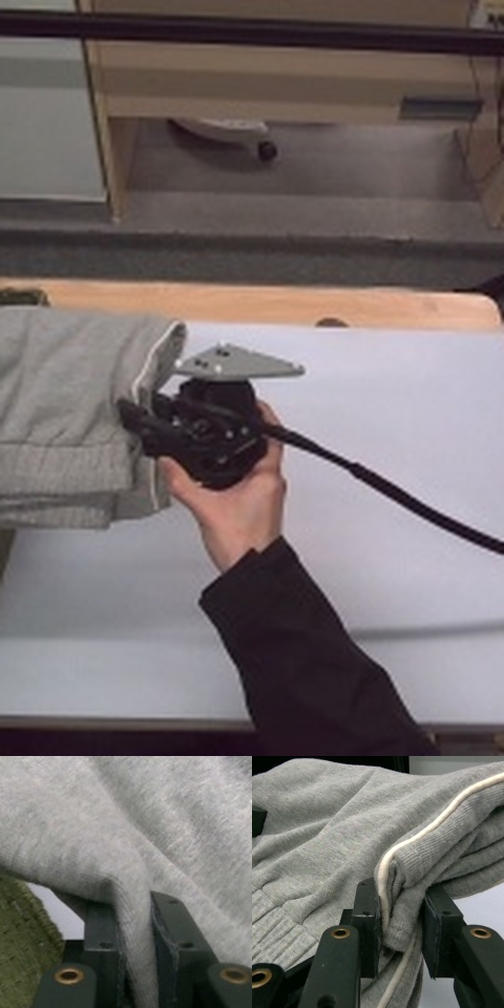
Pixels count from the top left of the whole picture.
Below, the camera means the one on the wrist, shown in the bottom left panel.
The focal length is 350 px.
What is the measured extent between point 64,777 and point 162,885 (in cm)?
4.1

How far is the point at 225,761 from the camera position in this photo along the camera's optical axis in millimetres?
138

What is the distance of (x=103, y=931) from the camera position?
74mm

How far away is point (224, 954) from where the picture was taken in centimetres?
10.7

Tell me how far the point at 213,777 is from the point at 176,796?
0.073 feet

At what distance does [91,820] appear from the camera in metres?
0.090

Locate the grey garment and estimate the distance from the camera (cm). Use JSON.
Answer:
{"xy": [236, 847], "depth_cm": 12.7}

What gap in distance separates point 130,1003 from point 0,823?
0.180 feet

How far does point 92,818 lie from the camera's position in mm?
92

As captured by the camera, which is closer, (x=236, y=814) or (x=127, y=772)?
(x=127, y=772)

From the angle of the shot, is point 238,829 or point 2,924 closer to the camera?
point 238,829

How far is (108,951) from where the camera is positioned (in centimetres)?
6.8

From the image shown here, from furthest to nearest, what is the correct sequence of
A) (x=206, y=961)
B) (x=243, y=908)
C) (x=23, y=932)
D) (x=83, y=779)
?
(x=23, y=932) → (x=243, y=908) → (x=83, y=779) → (x=206, y=961)

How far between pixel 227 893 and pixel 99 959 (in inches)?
2.60

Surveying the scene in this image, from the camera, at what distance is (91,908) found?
3.26 inches

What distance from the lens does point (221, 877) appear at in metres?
0.119

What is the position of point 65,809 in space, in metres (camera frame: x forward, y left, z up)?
(0.089, 0.016, 0.019)

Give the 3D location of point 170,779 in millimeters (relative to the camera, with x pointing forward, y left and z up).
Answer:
(115, -14, 33)
